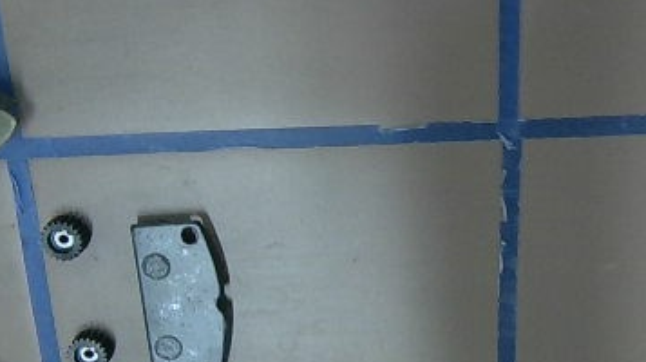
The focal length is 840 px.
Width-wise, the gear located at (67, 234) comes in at 0.024 meters.
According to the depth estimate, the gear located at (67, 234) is 0.412 meters from the camera.
